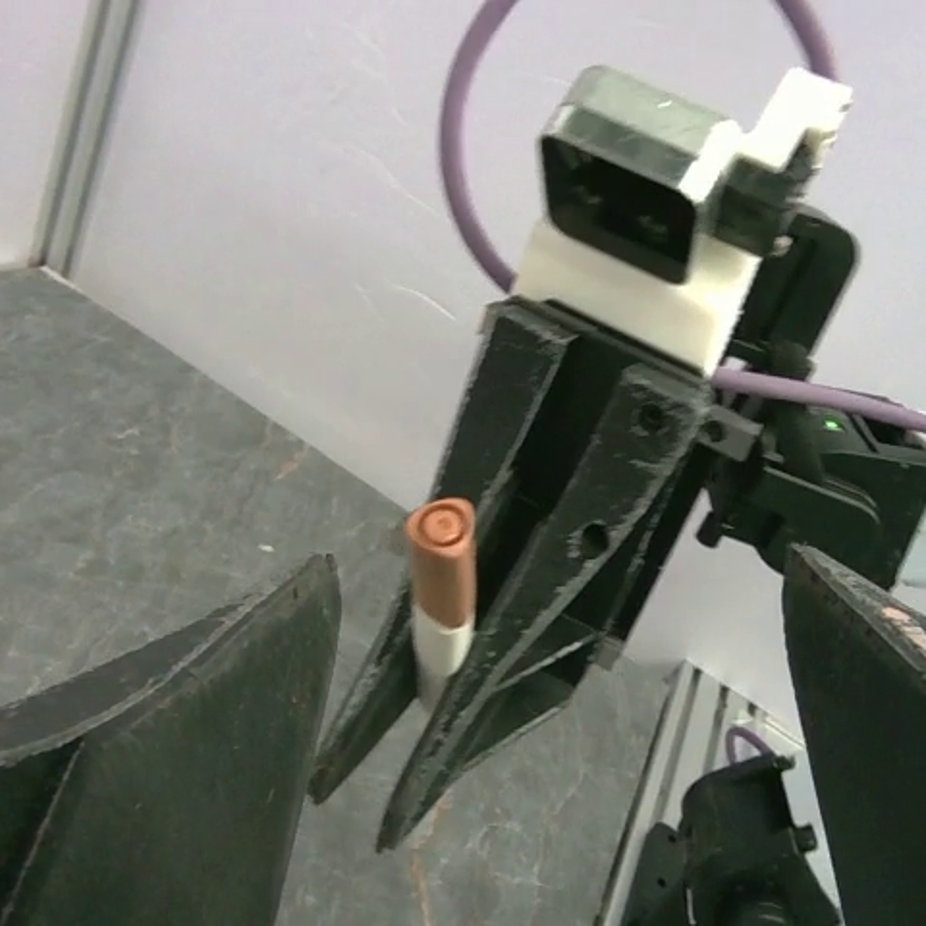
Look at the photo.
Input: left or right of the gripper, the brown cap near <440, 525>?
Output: Left
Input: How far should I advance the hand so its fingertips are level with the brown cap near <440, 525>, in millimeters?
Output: 10 millimeters
